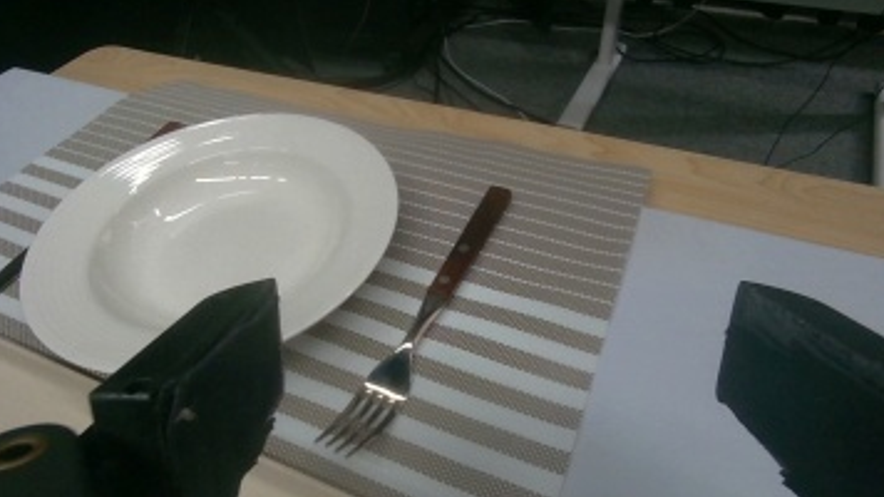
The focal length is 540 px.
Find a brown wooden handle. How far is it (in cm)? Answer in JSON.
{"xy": [495, 200], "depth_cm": 35.1}
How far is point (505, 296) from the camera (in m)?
0.31
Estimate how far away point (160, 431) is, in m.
0.06
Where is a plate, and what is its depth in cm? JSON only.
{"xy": [252, 200], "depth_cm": 36.3}
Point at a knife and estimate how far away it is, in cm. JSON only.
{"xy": [3, 279], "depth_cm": 33.8}
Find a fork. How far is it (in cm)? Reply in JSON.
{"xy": [363, 418], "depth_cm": 26.3}
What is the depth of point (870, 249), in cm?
34.1
